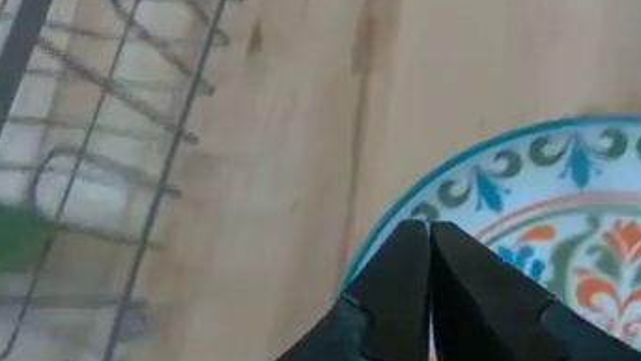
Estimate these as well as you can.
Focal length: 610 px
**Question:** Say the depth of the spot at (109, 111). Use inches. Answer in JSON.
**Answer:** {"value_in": 14.5}

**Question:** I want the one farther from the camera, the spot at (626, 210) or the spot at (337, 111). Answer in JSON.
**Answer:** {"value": "spot at (337, 111)"}

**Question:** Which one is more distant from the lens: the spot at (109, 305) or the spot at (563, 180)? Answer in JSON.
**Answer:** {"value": "spot at (109, 305)"}

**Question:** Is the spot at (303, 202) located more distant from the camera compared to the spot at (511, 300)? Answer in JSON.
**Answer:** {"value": true}

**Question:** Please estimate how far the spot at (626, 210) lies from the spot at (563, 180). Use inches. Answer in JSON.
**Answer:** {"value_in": 1.0}

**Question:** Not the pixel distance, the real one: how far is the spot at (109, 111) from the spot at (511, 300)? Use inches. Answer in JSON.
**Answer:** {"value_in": 13.2}

